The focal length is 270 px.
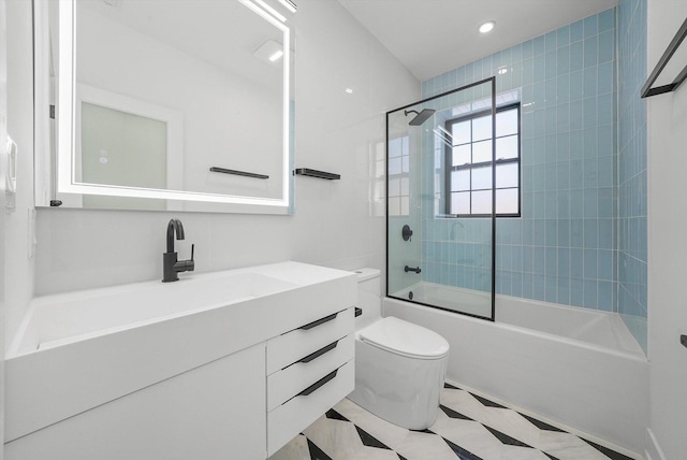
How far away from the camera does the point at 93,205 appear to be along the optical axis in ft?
3.20

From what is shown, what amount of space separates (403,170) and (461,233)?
0.72 metres

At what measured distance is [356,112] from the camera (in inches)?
82.7

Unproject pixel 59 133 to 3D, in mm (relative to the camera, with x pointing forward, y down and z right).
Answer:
(927, -327, -967)

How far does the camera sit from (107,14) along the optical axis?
102 cm

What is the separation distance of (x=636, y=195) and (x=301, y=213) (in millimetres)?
1940

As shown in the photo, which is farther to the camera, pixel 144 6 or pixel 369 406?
pixel 369 406

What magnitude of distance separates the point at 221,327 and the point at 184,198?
697mm

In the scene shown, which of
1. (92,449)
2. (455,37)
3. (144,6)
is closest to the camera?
(92,449)

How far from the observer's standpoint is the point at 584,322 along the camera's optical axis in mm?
2064

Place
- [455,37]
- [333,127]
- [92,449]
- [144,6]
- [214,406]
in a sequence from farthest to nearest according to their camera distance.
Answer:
[455,37], [333,127], [144,6], [214,406], [92,449]

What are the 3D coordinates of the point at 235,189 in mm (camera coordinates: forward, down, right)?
(1395, -206, -553)

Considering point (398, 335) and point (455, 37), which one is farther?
point (455, 37)

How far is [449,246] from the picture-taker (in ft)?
7.59

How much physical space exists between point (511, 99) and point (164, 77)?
104 inches

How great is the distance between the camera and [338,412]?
5.35 ft

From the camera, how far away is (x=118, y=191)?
1.04 m

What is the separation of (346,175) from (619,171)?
1.99 metres

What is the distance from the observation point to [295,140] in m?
1.64

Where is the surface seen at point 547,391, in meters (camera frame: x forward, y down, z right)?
(1.58, 0.94, 1.19)

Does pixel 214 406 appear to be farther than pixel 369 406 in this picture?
No

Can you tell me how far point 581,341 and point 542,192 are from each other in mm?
1246

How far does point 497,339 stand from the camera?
1.77 meters
